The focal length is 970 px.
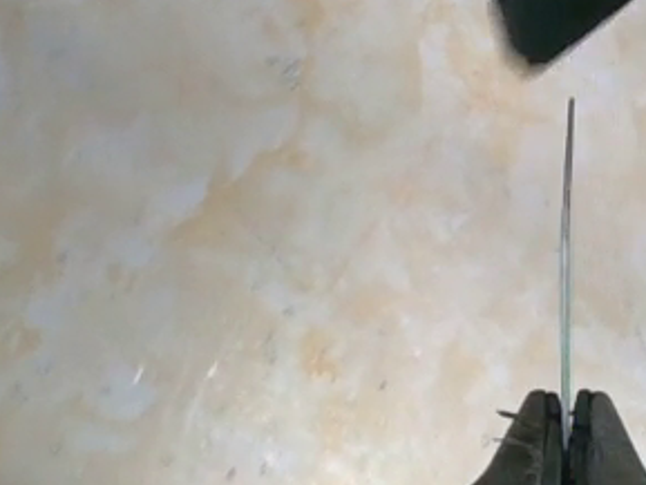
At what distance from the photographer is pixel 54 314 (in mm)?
258

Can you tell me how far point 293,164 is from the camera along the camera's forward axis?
0.989 ft

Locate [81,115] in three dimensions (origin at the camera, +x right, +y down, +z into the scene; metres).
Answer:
(-0.060, -0.033, 0.277)

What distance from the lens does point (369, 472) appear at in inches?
11.13

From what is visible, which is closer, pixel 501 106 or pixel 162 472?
pixel 162 472

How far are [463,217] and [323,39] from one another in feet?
0.239

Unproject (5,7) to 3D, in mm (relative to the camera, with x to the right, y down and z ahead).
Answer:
(-78, -59, 276)

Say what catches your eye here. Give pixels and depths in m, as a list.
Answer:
- thin credit card [568,246]: 0.343 m

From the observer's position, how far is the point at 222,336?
27.6cm

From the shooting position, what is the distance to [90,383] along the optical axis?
0.257 meters

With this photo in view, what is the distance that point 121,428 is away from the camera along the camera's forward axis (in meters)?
0.257

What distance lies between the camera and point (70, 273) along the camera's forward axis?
0.263 meters

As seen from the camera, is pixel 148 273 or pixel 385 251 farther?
pixel 385 251

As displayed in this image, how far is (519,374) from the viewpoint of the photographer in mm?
318

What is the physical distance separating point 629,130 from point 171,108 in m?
0.185

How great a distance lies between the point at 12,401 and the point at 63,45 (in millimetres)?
94

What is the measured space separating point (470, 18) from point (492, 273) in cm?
9.5

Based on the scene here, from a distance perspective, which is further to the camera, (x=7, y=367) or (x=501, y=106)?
(x=501, y=106)
